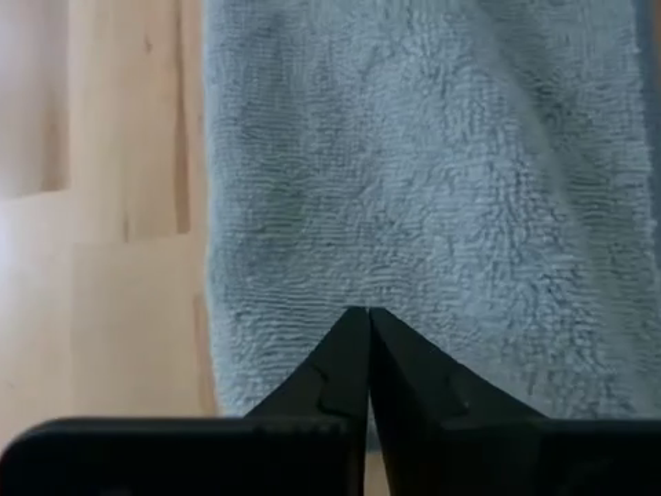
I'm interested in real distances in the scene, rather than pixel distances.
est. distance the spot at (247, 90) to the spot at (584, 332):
12.3 centimeters.
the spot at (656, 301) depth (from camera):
12.0 centimeters.
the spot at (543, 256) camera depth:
12.1 centimeters.
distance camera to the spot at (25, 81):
16.7 centimeters.
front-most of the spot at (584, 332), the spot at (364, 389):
The spot at (364, 389).
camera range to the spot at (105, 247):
15.2 centimeters.
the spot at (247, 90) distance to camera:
14.5 centimeters.
